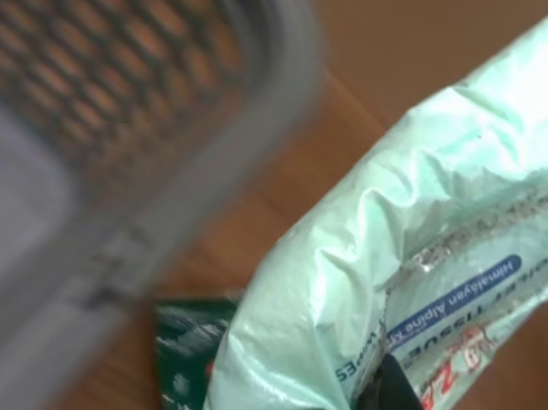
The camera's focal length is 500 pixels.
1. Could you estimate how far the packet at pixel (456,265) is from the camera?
~10.1 centimetres
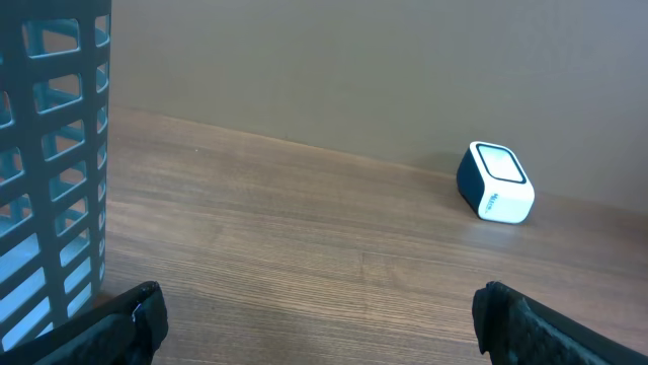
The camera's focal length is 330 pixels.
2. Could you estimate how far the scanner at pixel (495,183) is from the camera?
~49.9 centimetres
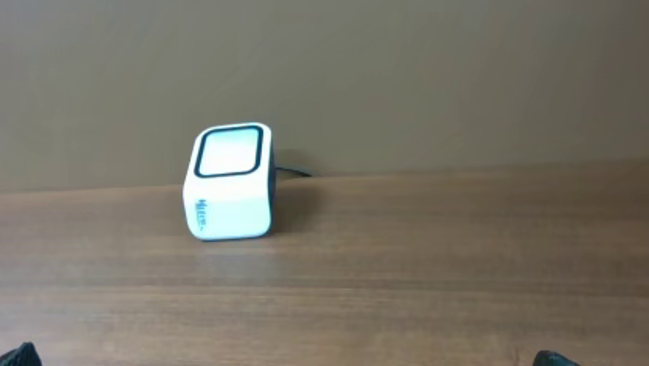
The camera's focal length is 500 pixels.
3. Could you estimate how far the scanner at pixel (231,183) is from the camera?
~50.3 centimetres
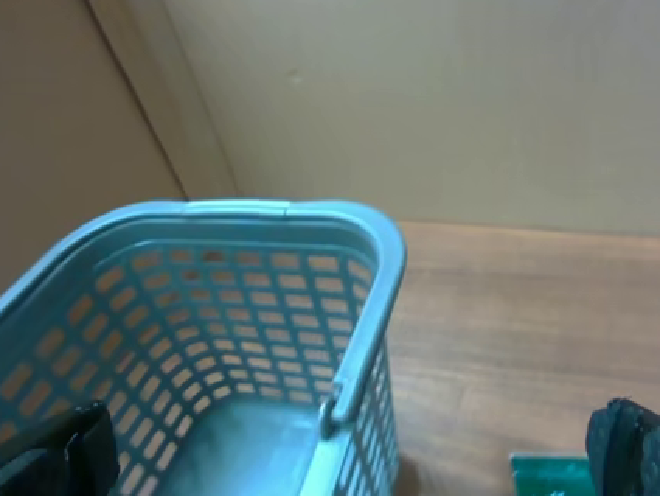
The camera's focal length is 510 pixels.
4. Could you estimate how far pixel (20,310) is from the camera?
~35.7 centimetres
